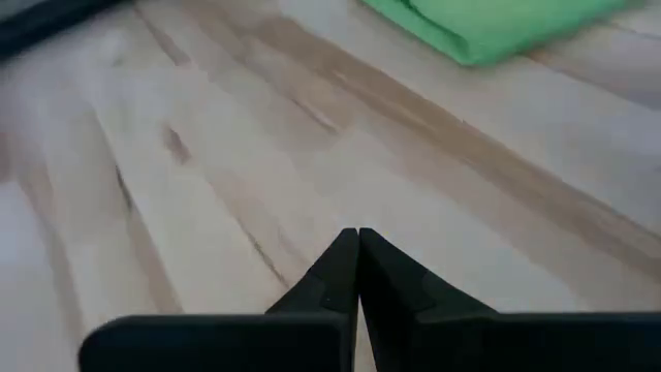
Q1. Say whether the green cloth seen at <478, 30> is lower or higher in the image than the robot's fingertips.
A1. higher

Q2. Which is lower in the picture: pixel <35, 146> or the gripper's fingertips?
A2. the gripper's fingertips

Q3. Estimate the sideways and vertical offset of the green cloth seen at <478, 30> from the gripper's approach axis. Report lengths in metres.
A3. 0.084 metres right, 0.074 metres up

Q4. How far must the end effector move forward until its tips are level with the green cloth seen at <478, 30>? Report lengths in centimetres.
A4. approx. 13.7 centimetres

